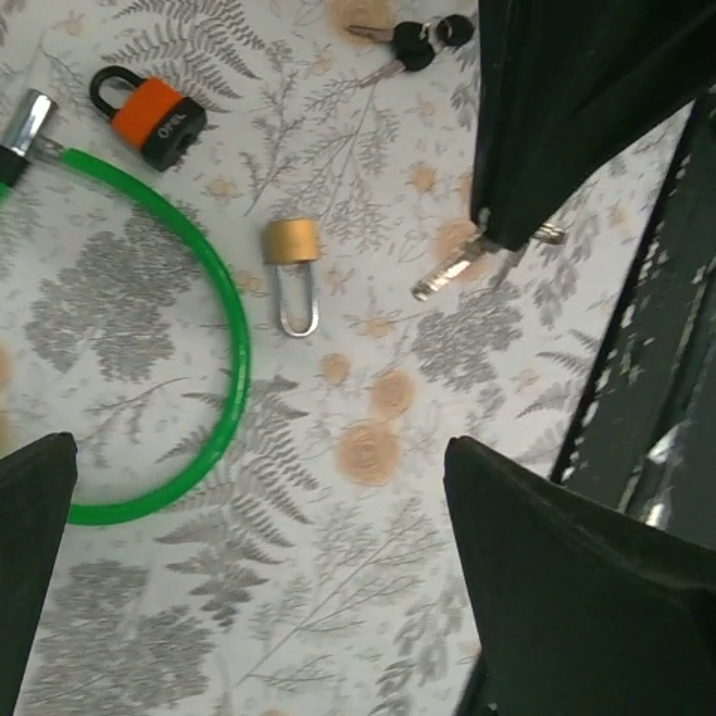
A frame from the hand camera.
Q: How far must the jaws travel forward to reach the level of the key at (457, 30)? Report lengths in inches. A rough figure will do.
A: About 14 inches.
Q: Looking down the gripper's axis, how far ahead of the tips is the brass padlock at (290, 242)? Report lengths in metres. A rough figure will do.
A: About 0.23 metres.
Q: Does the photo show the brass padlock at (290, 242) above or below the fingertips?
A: Above.
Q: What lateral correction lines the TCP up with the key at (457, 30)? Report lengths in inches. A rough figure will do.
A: Right by 5 inches.
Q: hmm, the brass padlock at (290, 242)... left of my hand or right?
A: Right.
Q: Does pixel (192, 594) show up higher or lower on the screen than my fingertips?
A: Lower.
